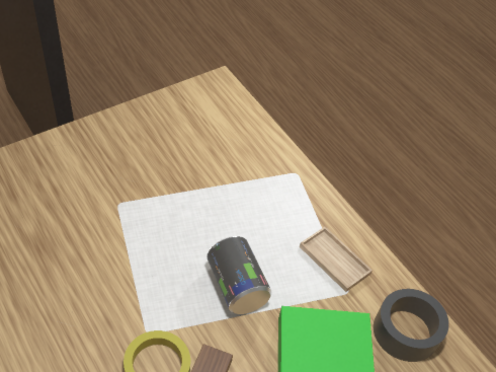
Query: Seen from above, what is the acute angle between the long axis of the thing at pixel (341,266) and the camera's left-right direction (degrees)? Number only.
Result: 50
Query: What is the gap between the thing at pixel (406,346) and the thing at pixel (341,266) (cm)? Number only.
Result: 5.9
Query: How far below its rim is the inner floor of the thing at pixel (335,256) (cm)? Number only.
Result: 0.9
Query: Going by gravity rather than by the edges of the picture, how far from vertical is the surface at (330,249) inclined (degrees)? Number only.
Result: 90
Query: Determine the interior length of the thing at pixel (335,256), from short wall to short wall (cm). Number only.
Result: 10.9
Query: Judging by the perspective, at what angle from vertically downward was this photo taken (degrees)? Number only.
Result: 41
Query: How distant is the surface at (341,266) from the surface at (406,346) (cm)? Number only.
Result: 18.9
